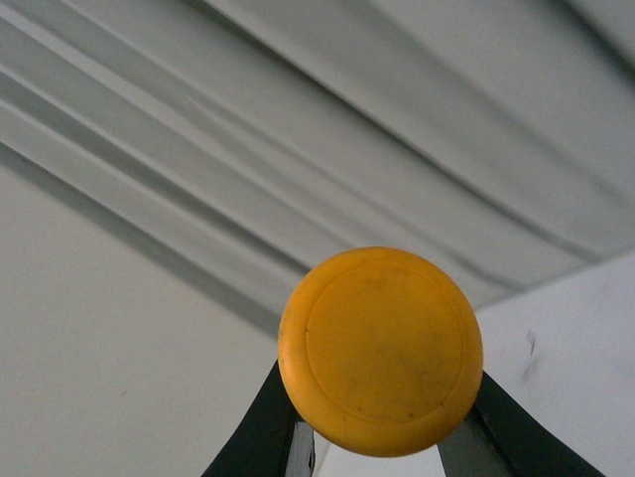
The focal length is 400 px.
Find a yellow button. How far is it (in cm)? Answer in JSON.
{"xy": [380, 348], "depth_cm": 6.7}
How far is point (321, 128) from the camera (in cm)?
44.4
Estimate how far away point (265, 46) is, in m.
0.395
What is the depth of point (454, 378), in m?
0.066
